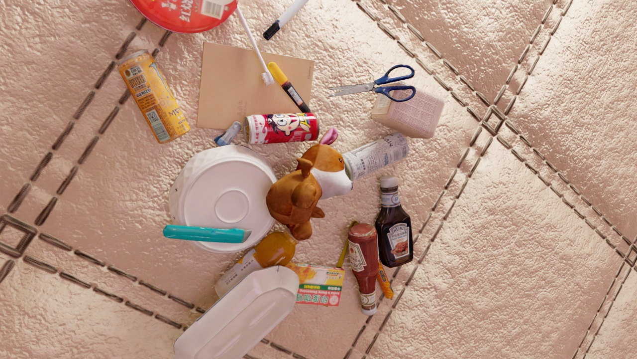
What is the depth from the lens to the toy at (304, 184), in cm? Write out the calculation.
Edges: (337, 134), (267, 210)
Real size parallel to the image plane: about 18.7 cm
Apparent size = sqrt((337 - 267)^2 + (210 - 134)^2) = 103 px
Focal length: about 460 px
Depth = focal length * real size / apparent size = 460 * 18.7 / 103 = 83.5 cm
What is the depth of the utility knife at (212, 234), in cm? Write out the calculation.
Edges: (163, 232), (248, 236)
Real size parallel to the image plane: about 14.8 cm
Apparent size = sqrt((248 - 163)^2 + (236 - 232)^2) = 85 px
Depth = focal length * real size / apparent size = 460 * 14.8 / 85 = 80.1 cm
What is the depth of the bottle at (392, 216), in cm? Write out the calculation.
Edges: (386, 175), (398, 266)
Real size parallel to the image plane: about 19.7 cm
Apparent size = sqrt((398 - 386)^2 + (266 - 175)^2) = 92 px
Depth = focal length * real size / apparent size = 460 * 19.7 / 92 = 98.5 cm
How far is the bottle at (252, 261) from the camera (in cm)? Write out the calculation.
Edges: (219, 297), (292, 236)
Real size parallel to the image plane: about 17.6 cm
Apparent size = sqrt((292 - 219)^2 + (297 - 236)^2) = 95 px
Depth = focal length * real size / apparent size = 460 * 17.6 / 95 = 85.2 cm
